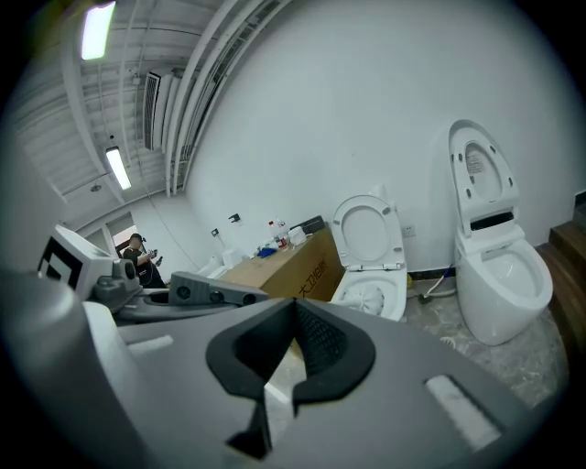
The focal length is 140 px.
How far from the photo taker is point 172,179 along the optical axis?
2419 millimetres

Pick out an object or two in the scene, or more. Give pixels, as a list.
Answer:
- person (138,252)

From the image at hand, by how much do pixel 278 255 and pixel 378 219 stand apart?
622 mm

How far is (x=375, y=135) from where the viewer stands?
0.66 m

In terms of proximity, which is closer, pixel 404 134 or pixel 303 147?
pixel 404 134

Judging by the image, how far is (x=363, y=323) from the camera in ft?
0.21

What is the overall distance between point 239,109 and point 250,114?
7.95 inches

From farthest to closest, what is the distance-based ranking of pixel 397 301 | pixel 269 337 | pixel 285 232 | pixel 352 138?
pixel 285 232
pixel 352 138
pixel 397 301
pixel 269 337

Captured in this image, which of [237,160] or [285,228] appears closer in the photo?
[285,228]

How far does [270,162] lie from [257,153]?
19.1 centimetres

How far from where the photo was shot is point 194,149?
183.3cm

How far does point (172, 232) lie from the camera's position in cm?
290.3

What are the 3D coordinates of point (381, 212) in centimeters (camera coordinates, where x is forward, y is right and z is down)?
(57.5, 39.4, -9.3)

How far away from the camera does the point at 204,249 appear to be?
3371 mm

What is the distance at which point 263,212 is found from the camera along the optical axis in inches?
60.44

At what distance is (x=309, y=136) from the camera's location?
2.910 feet

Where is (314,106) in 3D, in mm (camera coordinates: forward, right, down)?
(761, 129, -873)

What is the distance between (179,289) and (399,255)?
2.536ft
